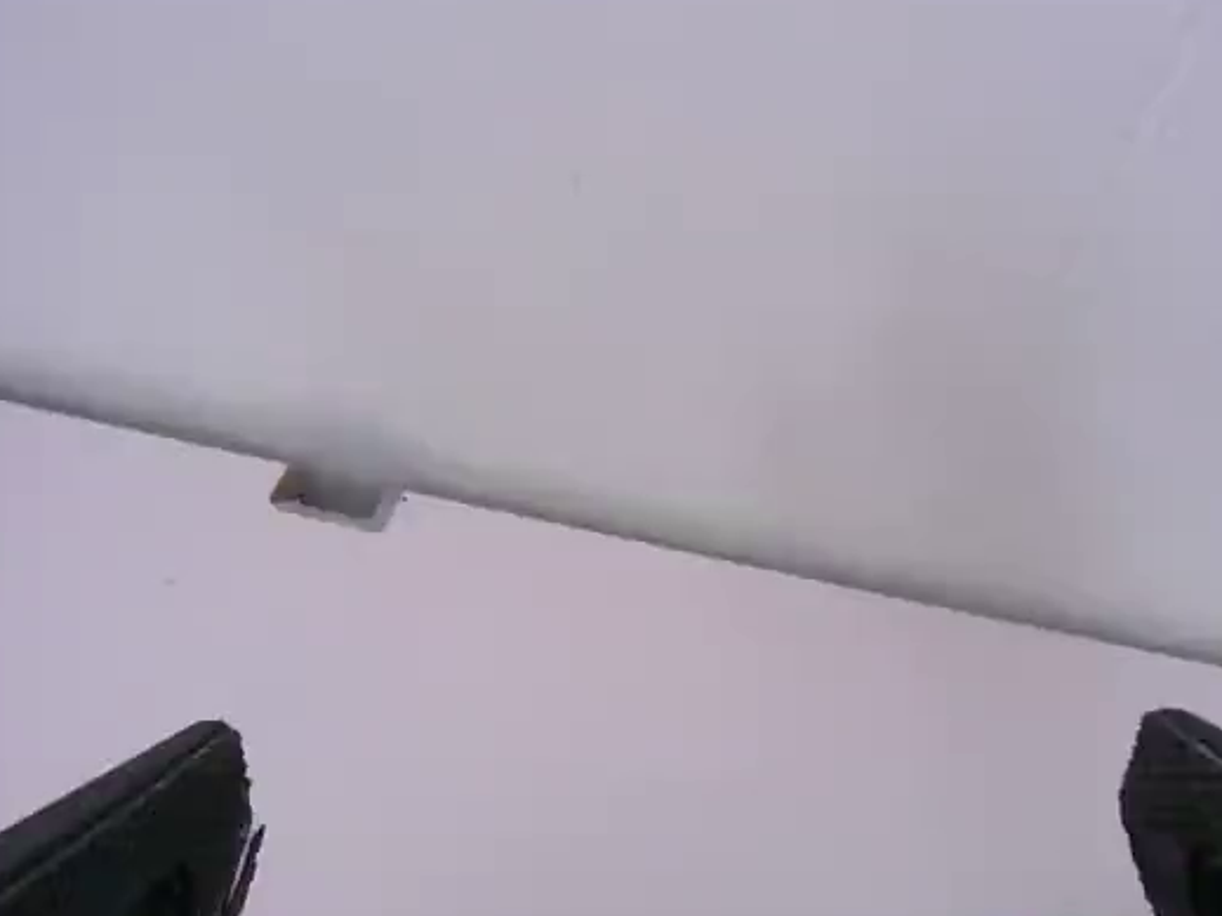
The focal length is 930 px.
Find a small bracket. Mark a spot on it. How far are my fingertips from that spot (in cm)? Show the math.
Where the fingertips would meet: at (692, 768), depth ≈ 9.5 cm
Small bracket: at (335, 498), depth ≈ 51.0 cm
Ahead = object depth - fingertip depth = 51.0 - 9.5 = 41.5 cm
Right of the fingertips ≈ -19.5 cm
Down from the fingertips ≈ 0.3 cm
Total distance = sqrt(ahead^2 + right^2 + down^2) = sqrt(41.5^2 + (-19.5)^2 + 0.3^2) = 45.9 cm
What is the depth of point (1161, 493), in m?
0.452
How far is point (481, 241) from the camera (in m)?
0.418
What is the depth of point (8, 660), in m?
0.416
